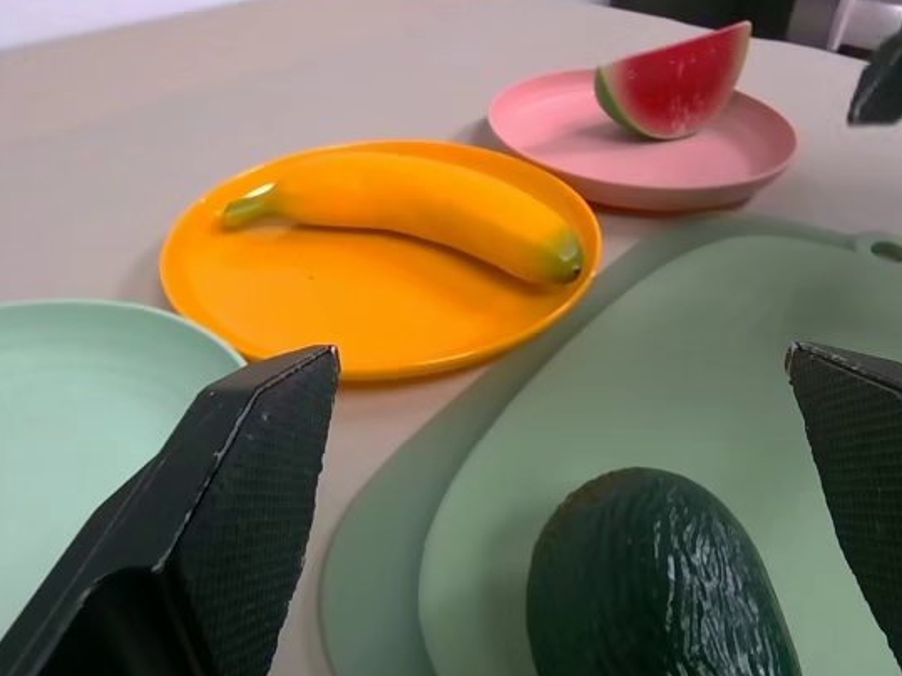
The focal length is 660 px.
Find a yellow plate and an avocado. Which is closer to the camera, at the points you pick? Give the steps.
Yellow plate: at (407, 307), depth ≈ 27.0 cm
Avocado: at (651, 599), depth ≈ 12.3 cm
Comparison: 12.3 < 27.0
Answer: avocado
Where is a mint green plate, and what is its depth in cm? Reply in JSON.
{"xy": [82, 385], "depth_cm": 22.9}
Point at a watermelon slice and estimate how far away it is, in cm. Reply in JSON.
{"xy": [663, 92], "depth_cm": 38.3}
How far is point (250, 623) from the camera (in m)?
0.07
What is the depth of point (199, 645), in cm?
6.0
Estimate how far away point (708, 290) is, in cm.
28.0
